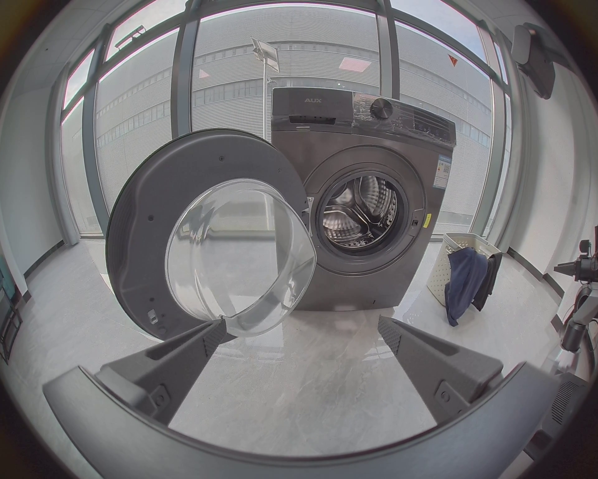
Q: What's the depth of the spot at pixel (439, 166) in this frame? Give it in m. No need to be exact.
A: roughly 0.39 m
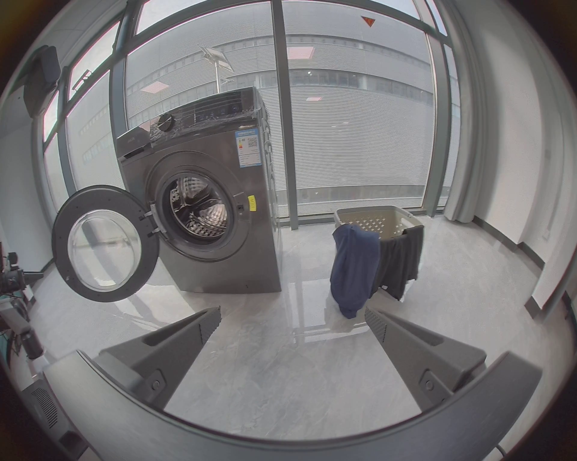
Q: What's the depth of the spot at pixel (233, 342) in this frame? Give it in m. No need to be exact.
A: roughly 0.54 m
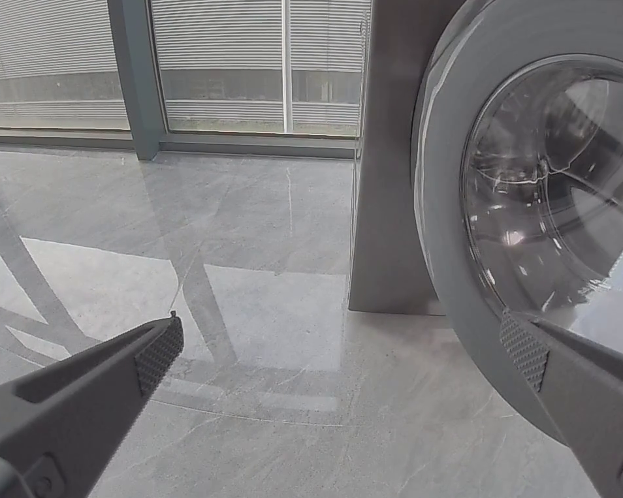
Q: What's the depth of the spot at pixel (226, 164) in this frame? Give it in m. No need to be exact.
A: roughly 1.24 m
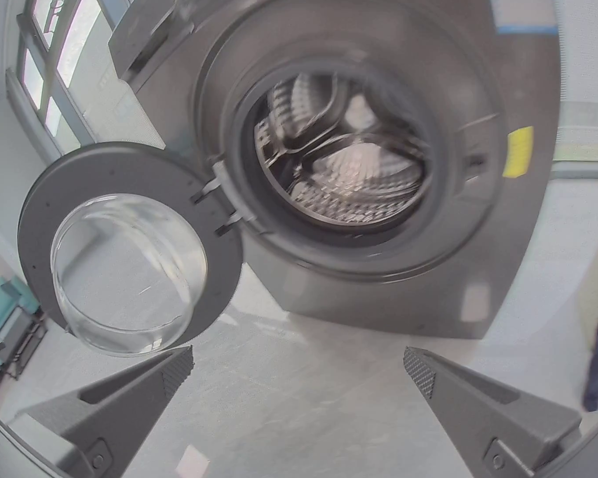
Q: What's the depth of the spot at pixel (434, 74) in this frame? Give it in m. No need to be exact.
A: roughly 0.17 m
